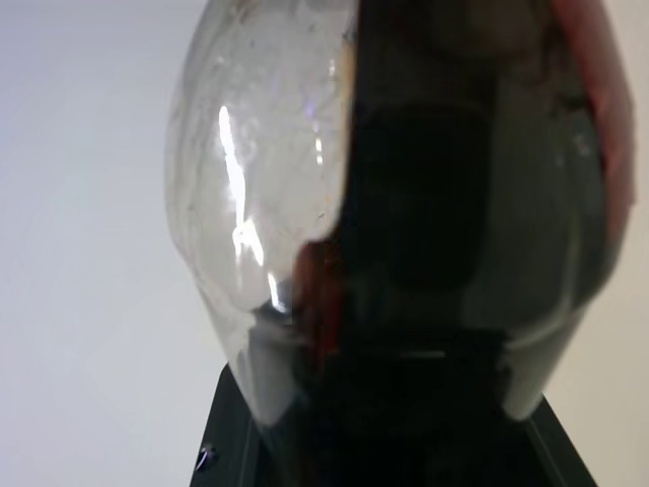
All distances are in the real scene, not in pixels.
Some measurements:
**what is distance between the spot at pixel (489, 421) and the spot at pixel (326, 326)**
Estimated: 5.5 cm.

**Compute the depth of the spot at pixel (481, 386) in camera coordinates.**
About 6.7 cm.

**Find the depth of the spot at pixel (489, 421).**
Maybe 7.0 cm.

